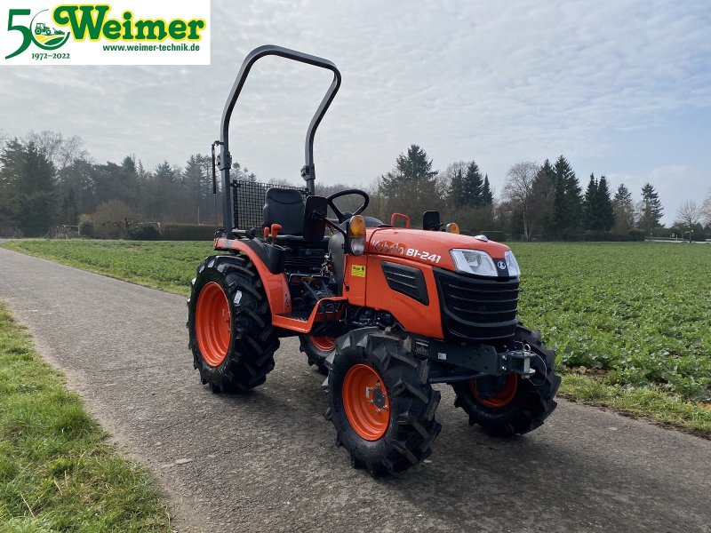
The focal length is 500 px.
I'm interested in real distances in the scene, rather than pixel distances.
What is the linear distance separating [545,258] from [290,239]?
88.3 ft

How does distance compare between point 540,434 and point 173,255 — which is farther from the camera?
point 173,255

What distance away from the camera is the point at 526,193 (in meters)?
63.1

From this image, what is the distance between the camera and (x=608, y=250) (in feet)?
141

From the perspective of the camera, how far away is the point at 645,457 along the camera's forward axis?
11.3ft

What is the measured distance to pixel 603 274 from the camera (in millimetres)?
18281

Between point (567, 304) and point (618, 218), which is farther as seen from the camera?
point (618, 218)

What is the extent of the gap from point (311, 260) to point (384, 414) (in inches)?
77.1

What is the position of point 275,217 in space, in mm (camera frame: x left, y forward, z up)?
(758, 4758, 470)

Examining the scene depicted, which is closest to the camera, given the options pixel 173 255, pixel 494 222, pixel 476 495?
pixel 476 495

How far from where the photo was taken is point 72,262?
64.6 feet

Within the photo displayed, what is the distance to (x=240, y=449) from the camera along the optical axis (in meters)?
3.40

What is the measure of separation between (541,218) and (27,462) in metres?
64.0

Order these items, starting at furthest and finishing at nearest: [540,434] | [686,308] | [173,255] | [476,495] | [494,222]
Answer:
[494,222]
[173,255]
[686,308]
[540,434]
[476,495]

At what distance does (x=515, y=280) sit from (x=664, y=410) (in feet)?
6.92

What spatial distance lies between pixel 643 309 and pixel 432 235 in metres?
8.43

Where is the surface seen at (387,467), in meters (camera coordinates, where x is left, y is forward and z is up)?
(-0.19, 2.94, -1.18)

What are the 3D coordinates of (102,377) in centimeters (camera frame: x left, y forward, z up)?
(243, 480, -107)

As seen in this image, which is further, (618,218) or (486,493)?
(618,218)

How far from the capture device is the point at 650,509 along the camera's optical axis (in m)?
2.77

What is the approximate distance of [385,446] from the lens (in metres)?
2.95

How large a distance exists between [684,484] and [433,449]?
1.54 m

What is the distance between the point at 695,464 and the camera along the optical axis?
3328 mm
